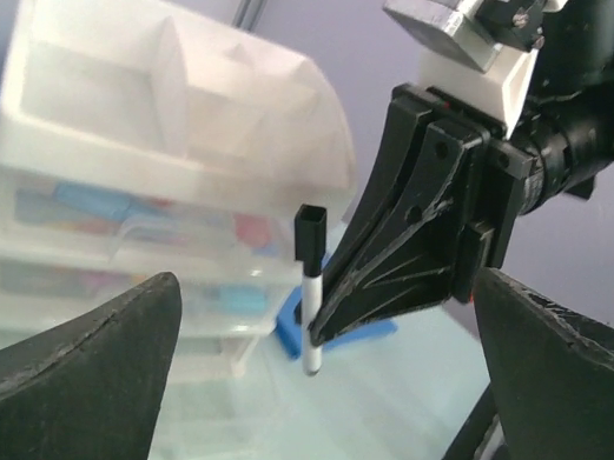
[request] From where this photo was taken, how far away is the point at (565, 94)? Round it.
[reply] Maybe 26 centimeters.
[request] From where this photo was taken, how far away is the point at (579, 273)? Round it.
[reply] Maybe 68 centimeters.
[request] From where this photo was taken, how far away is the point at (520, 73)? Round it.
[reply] Maybe 21 centimeters.
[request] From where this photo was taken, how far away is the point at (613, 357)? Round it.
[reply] Maybe 8 centimeters.
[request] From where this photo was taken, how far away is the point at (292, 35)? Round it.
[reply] Maybe 87 centimeters.
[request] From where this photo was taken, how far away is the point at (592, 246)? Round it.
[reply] Maybe 66 centimeters.
